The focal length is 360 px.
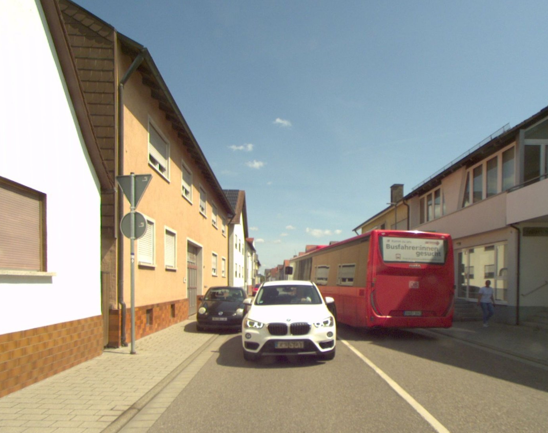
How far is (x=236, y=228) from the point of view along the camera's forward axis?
33.6 m

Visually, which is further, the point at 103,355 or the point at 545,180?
the point at 545,180

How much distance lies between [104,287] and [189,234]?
765 cm

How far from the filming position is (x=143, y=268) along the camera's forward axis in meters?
9.78

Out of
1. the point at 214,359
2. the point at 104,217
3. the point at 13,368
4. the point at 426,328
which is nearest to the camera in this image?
the point at 13,368

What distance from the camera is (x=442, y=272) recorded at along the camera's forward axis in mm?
9155

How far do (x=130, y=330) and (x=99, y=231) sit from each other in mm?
2490

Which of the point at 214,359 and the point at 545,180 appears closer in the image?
the point at 214,359

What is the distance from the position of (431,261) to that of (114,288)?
7.77 meters

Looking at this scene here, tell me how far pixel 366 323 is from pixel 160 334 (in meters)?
6.23

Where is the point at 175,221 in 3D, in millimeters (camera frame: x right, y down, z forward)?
(-3612, 248, 13411)

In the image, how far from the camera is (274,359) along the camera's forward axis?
639 centimetres

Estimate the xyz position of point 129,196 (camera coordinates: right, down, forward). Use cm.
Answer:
(-301, -36, 774)

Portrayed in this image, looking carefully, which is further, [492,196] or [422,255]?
[492,196]

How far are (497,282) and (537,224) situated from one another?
262 centimetres

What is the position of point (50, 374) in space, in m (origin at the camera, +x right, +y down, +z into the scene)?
(-3.54, 2.48, 5.34)

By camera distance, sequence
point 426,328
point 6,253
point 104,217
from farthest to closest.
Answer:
1. point 426,328
2. point 104,217
3. point 6,253

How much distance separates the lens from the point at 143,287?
386 inches

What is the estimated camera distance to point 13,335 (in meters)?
4.72

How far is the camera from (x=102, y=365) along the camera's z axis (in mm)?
6694

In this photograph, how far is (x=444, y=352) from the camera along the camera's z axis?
8418 millimetres

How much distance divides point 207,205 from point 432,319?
1355cm

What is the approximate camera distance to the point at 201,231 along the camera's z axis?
17866 mm
